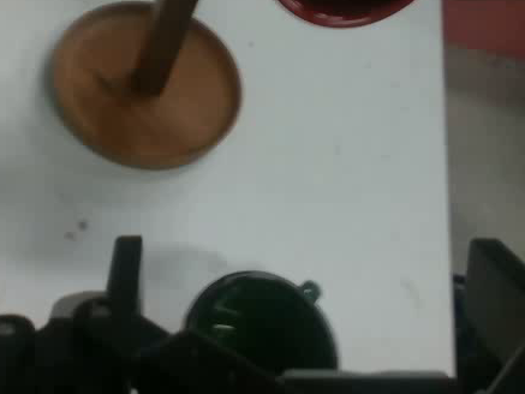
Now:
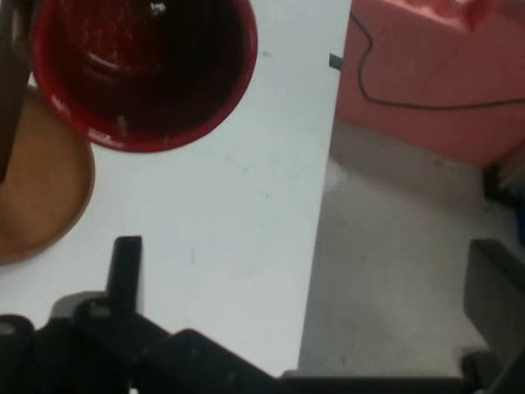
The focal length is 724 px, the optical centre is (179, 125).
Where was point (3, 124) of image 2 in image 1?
[171, 36]
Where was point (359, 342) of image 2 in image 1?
hidden
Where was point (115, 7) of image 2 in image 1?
out of view
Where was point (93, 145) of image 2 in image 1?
[226, 57]
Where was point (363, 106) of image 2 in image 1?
hidden
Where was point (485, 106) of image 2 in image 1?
out of view
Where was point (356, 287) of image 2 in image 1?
hidden
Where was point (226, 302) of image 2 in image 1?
[372, 185]
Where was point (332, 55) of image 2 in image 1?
out of view
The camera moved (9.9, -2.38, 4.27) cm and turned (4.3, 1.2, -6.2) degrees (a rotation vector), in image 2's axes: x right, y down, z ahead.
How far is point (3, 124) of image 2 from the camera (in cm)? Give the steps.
Same point in image 1: (171, 36)
Lens distortion: small
Without the rotation = (171, 36) rotated by (-4.3, -1.2, 6.2) degrees = (163, 89)
Parallax in x = 163 - 3 = 160 px
Pixels from centre = 163 - 179 = -16 px
Depth = (focal length * move right - pixels from centre * move ahead) / parallax = (724 * 9.9 - (-16) * 4.27) / 160 = (7167.6 - (-68.32)) / 160 = 7235.92 / 160 = 45.2 cm
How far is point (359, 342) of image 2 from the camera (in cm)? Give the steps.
Same point in image 1: hidden, so can't triangulate
Depth by eye: about 122.1 cm
